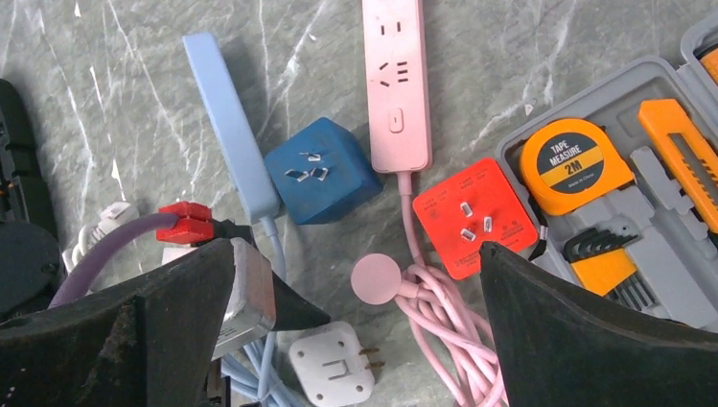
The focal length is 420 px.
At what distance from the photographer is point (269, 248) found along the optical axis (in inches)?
14.94

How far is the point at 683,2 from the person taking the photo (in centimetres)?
26.8

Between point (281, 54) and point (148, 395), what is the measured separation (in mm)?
337

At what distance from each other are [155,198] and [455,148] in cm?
30.6

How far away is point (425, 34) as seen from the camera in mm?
331

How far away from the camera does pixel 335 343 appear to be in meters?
0.339

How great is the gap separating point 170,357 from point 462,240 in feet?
0.638

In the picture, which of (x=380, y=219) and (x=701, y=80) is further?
(x=380, y=219)

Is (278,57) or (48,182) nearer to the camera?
(278,57)

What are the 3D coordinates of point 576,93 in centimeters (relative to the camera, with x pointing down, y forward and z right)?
(-7.9, 29.1, 15.7)

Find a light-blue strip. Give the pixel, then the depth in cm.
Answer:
[230, 125], 34.6 cm

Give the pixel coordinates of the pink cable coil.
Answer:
[446,331]

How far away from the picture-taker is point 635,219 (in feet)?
0.866

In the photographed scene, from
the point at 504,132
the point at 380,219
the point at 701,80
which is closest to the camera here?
the point at 701,80

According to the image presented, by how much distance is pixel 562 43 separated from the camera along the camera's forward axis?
29.5 centimetres

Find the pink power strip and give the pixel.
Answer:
(395, 62)

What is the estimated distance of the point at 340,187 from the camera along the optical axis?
0.292 metres

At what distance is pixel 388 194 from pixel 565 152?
5.35 inches

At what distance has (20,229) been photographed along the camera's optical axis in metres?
0.189

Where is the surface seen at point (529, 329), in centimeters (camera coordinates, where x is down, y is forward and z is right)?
(3.1, 10.0, 4.1)

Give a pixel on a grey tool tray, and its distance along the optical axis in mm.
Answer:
[647, 187], 264 mm
